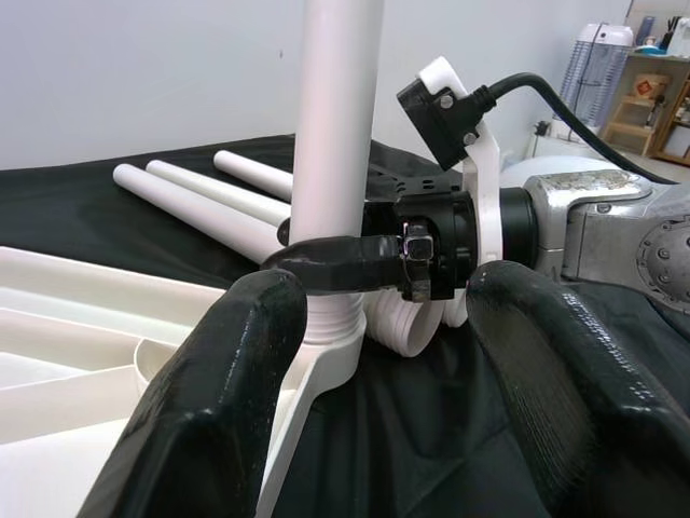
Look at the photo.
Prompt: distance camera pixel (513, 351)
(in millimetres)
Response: 81 mm.

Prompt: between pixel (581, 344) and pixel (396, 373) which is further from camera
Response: Pixel (396, 373).

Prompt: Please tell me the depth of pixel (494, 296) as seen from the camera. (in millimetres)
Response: 90 mm.

